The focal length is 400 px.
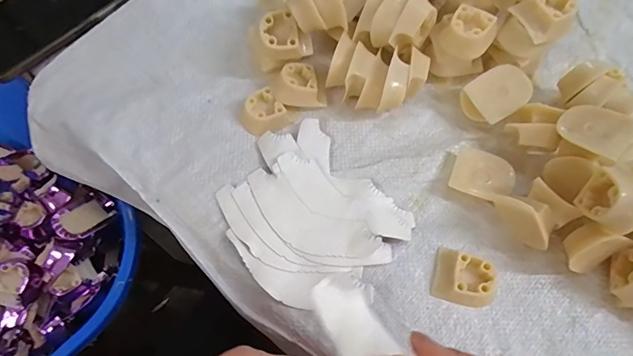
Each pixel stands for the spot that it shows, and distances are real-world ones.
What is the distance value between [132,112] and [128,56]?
0.059 meters

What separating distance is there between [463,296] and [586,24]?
0.989 feet

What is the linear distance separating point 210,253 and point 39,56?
0.243m

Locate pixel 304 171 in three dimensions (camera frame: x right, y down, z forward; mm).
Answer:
(-9, -5, 322)

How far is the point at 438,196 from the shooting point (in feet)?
1.054

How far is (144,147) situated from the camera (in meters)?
0.334

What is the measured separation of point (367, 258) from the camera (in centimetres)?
29.8

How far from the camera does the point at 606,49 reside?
0.380m

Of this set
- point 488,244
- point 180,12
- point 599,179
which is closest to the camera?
point 599,179

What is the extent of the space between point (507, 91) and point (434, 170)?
0.087 m

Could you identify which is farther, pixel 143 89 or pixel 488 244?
pixel 143 89

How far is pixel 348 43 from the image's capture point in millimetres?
333

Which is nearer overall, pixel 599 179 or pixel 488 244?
pixel 599 179

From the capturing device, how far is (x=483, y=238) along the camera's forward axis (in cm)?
31.0

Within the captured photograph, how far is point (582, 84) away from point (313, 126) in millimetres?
214

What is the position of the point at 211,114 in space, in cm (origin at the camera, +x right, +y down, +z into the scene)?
(-9.1, -5.5, 35.3)

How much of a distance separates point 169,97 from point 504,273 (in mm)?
313

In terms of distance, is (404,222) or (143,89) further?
(143,89)

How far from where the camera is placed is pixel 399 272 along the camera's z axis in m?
0.298

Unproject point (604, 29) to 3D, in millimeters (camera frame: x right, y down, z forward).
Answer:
(279, -143, 388)

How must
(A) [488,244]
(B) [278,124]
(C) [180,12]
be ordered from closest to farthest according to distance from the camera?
(A) [488,244] < (B) [278,124] < (C) [180,12]

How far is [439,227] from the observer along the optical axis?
1.025 feet

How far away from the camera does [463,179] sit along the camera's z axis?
0.312 meters
